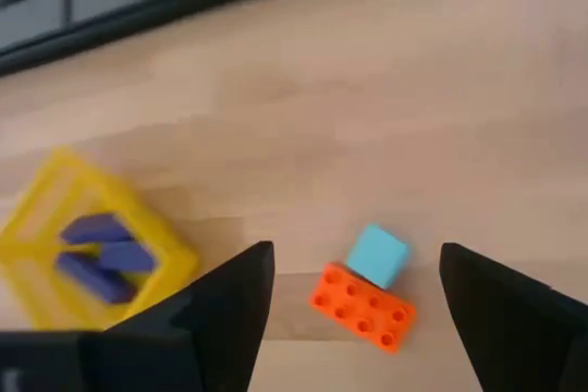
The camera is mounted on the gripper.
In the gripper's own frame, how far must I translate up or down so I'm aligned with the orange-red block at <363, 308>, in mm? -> It's 93mm down.
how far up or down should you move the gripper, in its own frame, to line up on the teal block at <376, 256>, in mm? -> Move the gripper 58mm down.
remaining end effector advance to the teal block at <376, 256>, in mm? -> Estimated 95mm.
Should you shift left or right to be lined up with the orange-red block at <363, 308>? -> The orange-red block at <363, 308>? right.
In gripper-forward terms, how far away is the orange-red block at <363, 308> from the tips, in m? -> 0.089m more.
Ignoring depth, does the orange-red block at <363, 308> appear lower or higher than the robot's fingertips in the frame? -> In the frame, the orange-red block at <363, 308> appears lower than the robot's fingertips.
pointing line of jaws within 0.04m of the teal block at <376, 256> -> no
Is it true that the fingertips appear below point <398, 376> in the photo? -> No.
